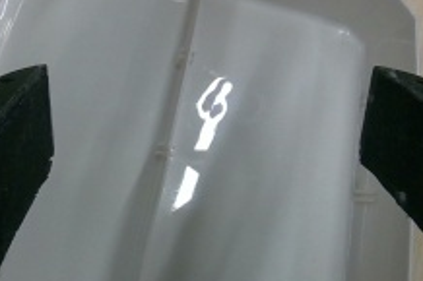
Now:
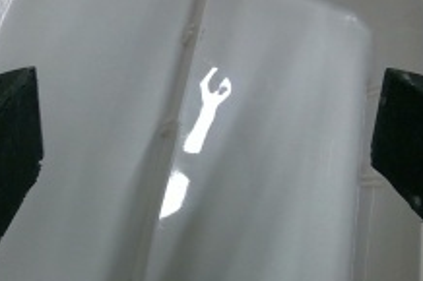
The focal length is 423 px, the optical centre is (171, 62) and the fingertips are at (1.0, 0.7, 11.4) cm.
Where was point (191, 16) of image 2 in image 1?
[182, 37]
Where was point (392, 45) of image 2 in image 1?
[384, 57]
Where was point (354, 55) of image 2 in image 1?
[347, 68]
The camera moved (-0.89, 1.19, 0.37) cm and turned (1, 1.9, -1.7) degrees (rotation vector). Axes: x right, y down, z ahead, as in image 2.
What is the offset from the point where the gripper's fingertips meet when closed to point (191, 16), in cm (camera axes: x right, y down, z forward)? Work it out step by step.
In image 1: (182, 37)
Lens distortion: small
With the camera's turn undone = (182, 37) rotated by (-1, -1.9, 1.7) degrees = (169, 45)
Disparity in y = 45 - 16 = 29 px
Pixels from centre = 45 - 62 = -17 px
Depth = (focal length * move down - pixels from centre * move ahead) / disparity = (423 * 1.19 - (-17) * 0.37) / 29 = (503.37 - (-6.29)) / 29 = 509.66 / 29 = 17.6 cm
Right of the camera = (x - centre x) * depth / focal length = (191 - 171) * 17.6 / 423 = 0.8 cm
Down from the camera = (y - centre y) * depth / focal length = (16 - 62) * 17.6 / 423 = -1.9 cm
Offset = (right, down, depth) - fingertips = (0.8, -1.9, 17.6) - (1.0, 0.7, 11.4) = (-0.2, -2.6, 6.2) cm
Is that point where the fingertips would close? no
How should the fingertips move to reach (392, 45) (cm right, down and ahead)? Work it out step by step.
In image 1: (384, 57)
Lens distortion: small
With the camera's turn undone = (384, 57) rotated by (-1, -1.9, 1.7) degrees = (367, 70)
Disparity in x = 367 - 392 = -25 px
Pixels from centre = 367 - 171 = 196 px
Depth = (focal length * move right - pixels from centre * move ahead) / disparity = (423 * (-0.89) - 196 * 0.37) / (-25) = (-376.47 - 72.52) / (-25) = -448.99 / (-25) = 18.0 cm
Right of the camera ~ 9.6 cm
Down from the camera ~ -0.7 cm
Offset = (right, down, depth) - fingertips = (9.6, -0.7, 18.0) - (1.0, 0.7, 11.4) = (8.6, -1.4, 6.6) cm
Is that point where the fingertips would close? no
